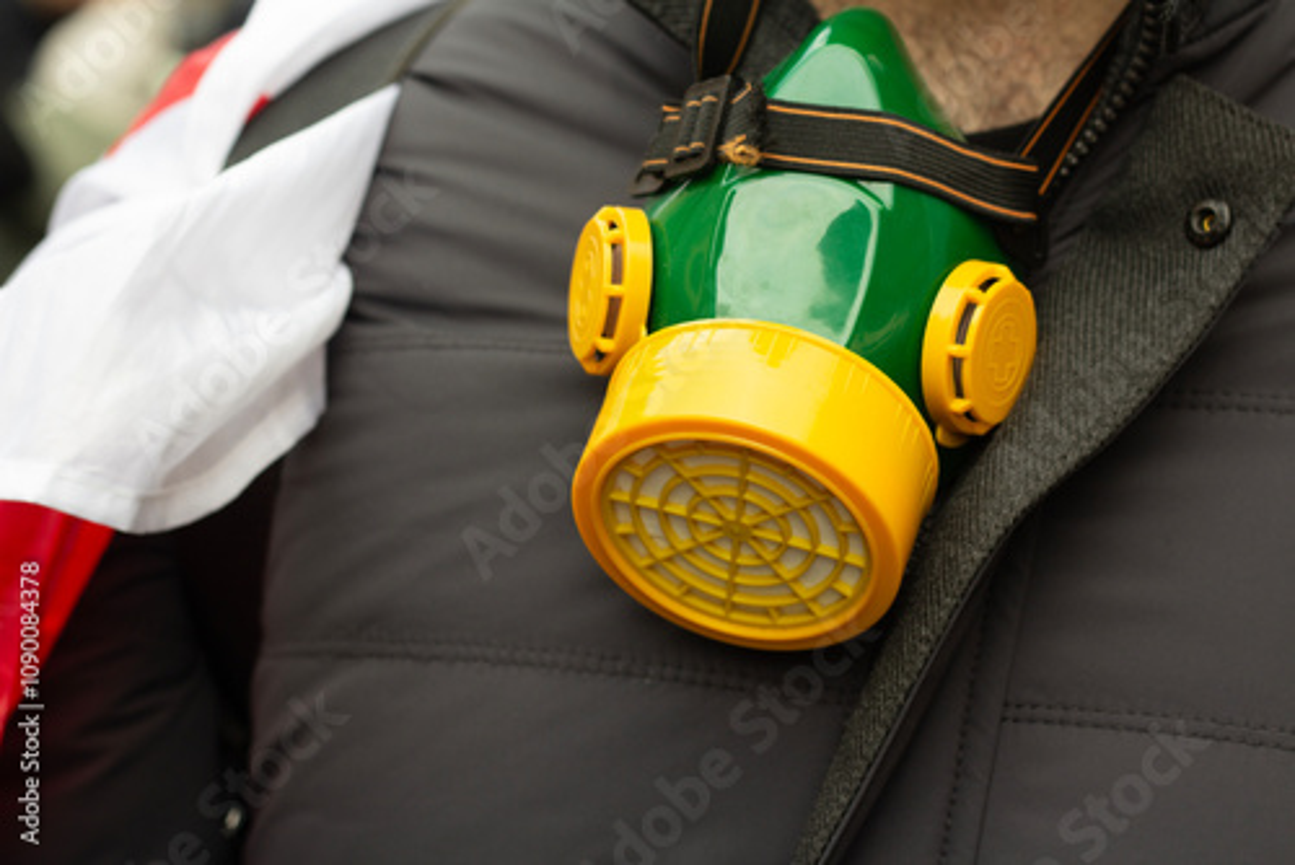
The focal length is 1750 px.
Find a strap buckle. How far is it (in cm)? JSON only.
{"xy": [700, 125], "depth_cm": 42.8}
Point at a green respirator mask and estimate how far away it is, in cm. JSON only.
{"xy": [793, 343], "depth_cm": 38.4}
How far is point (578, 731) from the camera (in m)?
0.437
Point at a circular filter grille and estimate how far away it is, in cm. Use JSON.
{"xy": [734, 534], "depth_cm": 39.2}
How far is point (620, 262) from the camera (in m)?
0.411
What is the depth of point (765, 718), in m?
0.430
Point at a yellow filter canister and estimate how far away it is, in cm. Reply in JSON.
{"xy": [754, 483], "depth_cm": 38.2}
